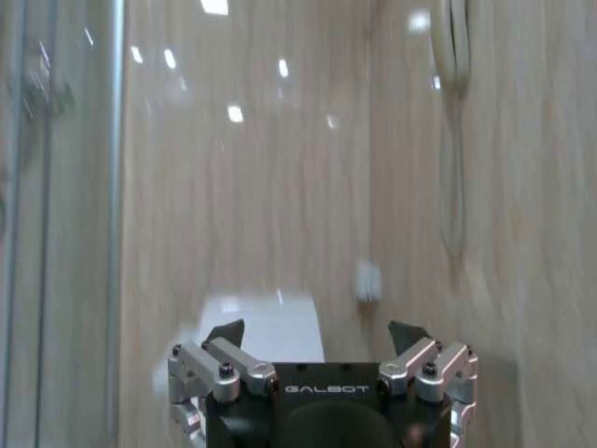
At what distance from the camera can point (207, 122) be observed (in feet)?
4.225

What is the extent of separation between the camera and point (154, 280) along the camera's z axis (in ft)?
4.024

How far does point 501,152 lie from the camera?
0.599 metres

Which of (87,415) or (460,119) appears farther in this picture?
(87,415)

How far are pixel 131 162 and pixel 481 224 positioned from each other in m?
1.256

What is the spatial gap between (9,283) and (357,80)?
51.44 inches

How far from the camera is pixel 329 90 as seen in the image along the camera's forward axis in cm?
134.7

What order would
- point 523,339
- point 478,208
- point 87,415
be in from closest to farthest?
point 523,339 → point 478,208 → point 87,415

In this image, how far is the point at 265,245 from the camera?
1.293m

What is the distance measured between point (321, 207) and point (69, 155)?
0.906 meters

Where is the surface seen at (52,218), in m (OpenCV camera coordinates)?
(-0.724, -0.018, 0.864)

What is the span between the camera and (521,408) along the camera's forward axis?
1.757 feet

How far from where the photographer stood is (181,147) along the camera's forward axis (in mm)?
1269

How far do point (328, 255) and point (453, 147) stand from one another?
684mm

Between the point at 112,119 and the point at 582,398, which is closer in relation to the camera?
the point at 582,398

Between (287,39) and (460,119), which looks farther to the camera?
(287,39)

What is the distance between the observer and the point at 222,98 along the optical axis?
1.299 metres

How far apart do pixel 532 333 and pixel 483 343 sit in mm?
120

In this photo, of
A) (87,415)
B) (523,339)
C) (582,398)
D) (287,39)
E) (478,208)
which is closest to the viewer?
(582,398)

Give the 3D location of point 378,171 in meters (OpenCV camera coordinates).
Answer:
(0.307, -0.172, 1.237)

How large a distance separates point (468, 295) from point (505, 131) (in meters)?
0.272

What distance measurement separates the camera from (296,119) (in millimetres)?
1331

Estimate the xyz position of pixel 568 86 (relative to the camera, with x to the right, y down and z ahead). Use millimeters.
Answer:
(415, -165, 472)
